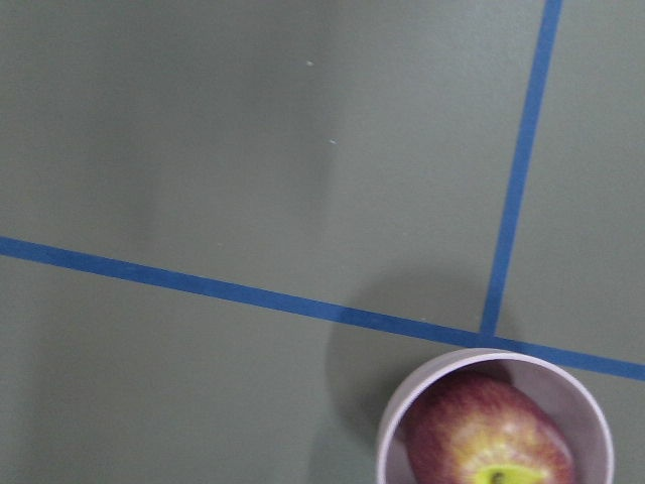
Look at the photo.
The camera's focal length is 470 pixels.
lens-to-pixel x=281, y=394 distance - 278 millimetres
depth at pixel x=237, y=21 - 257 millimetres
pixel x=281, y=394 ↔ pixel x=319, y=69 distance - 190 millimetres
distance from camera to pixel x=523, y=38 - 270 millimetres
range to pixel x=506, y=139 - 274 millimetres
